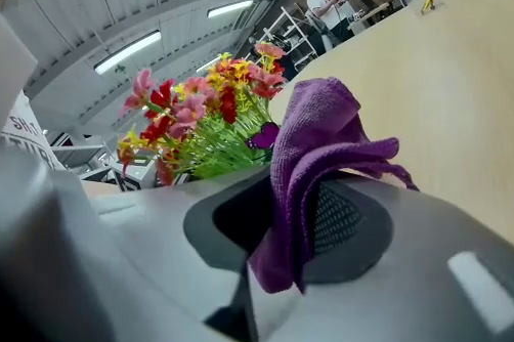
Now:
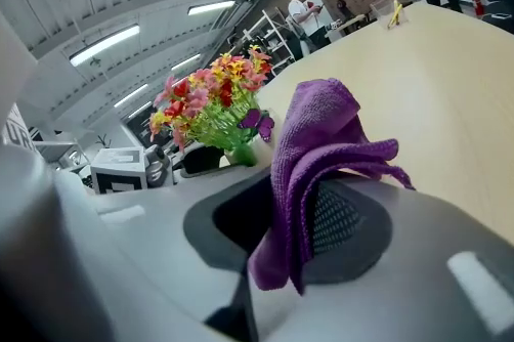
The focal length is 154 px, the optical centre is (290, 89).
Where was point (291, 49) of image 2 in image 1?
[313, 44]
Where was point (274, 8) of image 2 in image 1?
[293, 4]
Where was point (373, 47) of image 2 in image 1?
[407, 37]
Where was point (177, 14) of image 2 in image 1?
[197, 18]
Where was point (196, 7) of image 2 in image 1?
[214, 9]
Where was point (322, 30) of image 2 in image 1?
[344, 22]
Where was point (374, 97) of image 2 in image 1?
[420, 103]
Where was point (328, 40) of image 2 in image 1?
[351, 32]
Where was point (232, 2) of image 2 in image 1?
[251, 1]
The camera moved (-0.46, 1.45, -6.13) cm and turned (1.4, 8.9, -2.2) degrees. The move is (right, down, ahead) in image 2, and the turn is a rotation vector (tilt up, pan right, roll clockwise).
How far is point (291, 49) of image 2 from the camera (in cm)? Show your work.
In image 1: (313, 44)
Lens distortion: small
With the camera's turn undone = (313, 44) rotated by (-1.4, -8.9, 2.2) degrees = (290, 49)
Shift in x = 290 - 291 = -1 px, too small to triangulate
Depth ≈ 396.6 cm
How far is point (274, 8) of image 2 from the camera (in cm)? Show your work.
In image 1: (293, 4)
Lens distortion: too large to triangulate
Depth ≈ 422.7 cm
